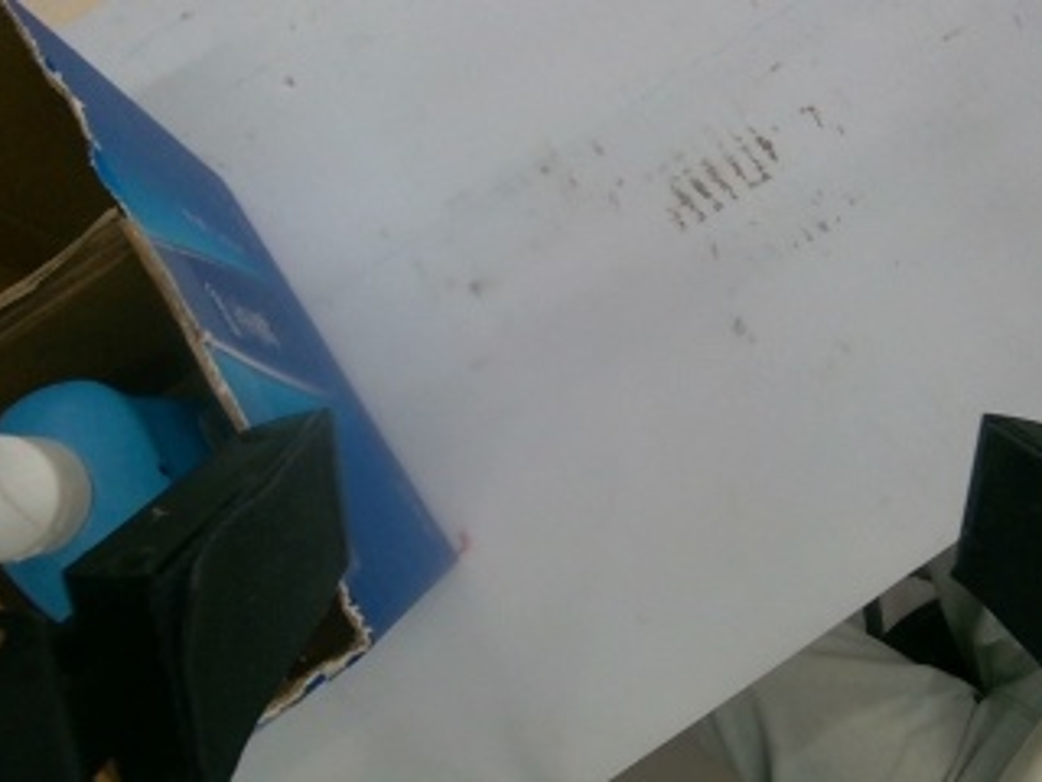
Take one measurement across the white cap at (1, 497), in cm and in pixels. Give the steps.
Actual span ≈ 3.2 cm
Edges: (1, 434), (1, 562)
Span in the image = 562 - 434 = 128 px
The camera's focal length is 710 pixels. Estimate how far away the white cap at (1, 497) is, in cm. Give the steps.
Depth = focal length × actual span / span in the image = 710 × 3.2 / 128 = 17.8 cm
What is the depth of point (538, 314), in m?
0.38
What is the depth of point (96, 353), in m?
0.28
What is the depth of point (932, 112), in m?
0.40
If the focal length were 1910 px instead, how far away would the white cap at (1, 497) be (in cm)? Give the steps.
Depth = focal length × actual span / span in the image = 1910 × 3.2 / 128 = 47.8 cm
